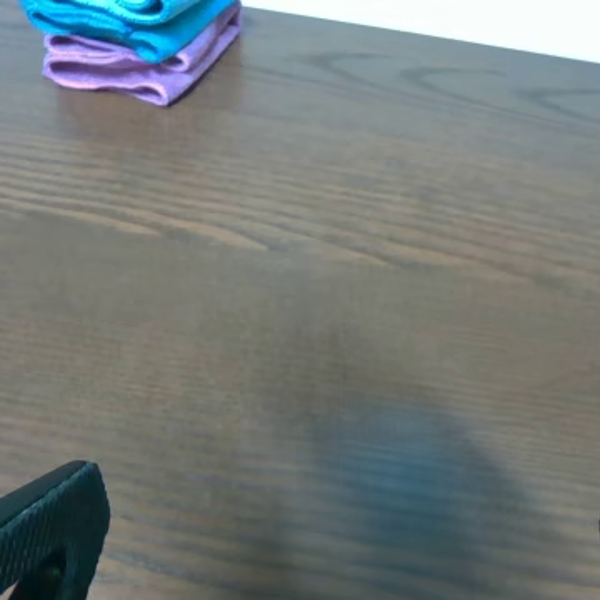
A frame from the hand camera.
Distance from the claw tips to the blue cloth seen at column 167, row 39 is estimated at 15 in.
